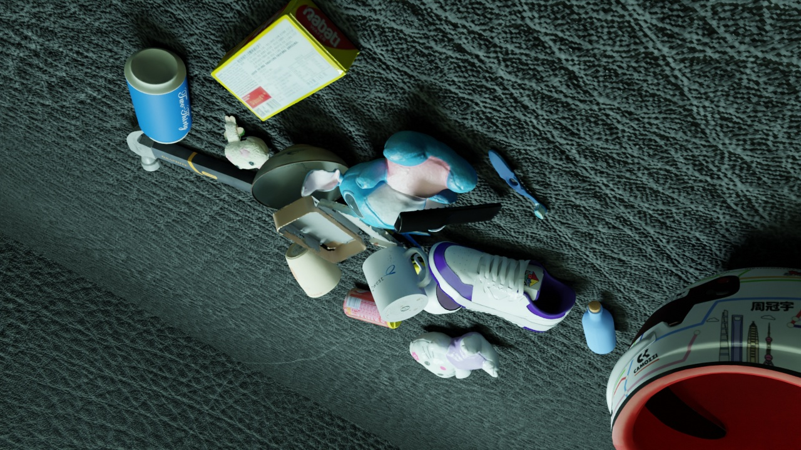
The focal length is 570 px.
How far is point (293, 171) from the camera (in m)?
0.829
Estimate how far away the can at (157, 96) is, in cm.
84.1
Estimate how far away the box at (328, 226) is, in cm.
94.2
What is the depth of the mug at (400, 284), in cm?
95.2
